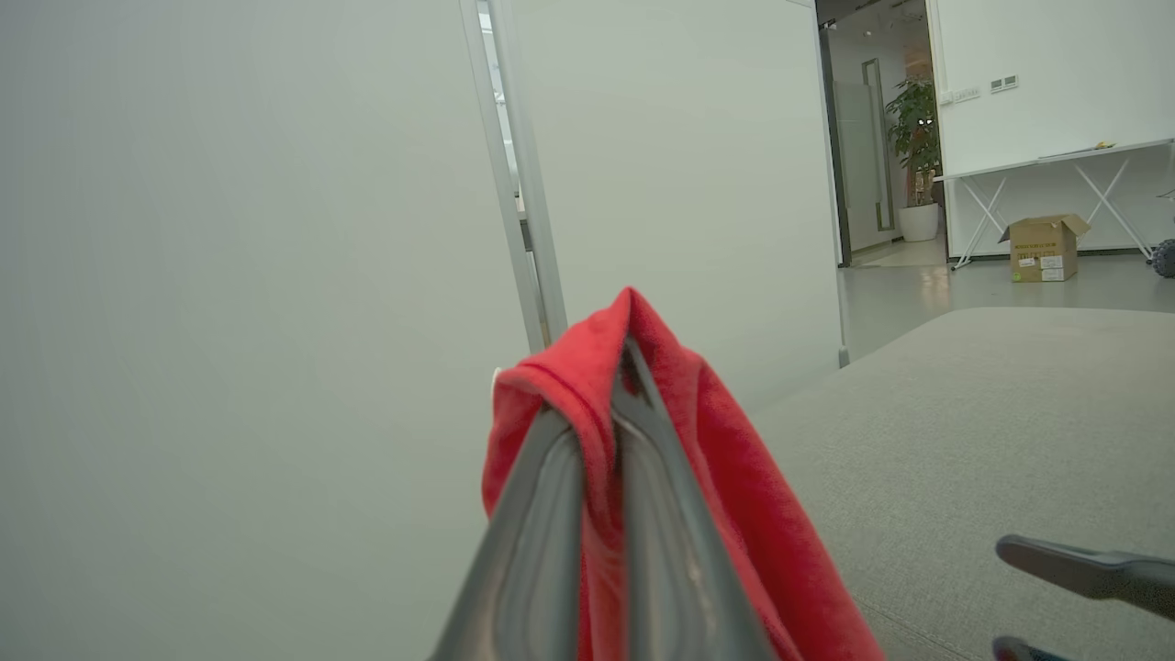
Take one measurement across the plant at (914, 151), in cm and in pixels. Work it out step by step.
Physical size ≈ 117.6 cm
Edge pixels: (908, 79), (919, 204)
Size in pixels = sqrt((919 - 908)^2 + (204 - 79)^2) = 125 px
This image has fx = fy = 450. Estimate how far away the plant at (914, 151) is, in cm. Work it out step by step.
Depth = focal length * physical size / size in pixels = 450 * 117.6 / 125 = 423.4 cm
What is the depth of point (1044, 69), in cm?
273.5
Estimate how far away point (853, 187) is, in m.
4.27
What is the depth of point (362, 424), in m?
0.64
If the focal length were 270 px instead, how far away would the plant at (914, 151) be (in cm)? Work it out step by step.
Depth = focal length * physical size / size in pixels = 270 * 117.6 / 125 = 254.0 cm
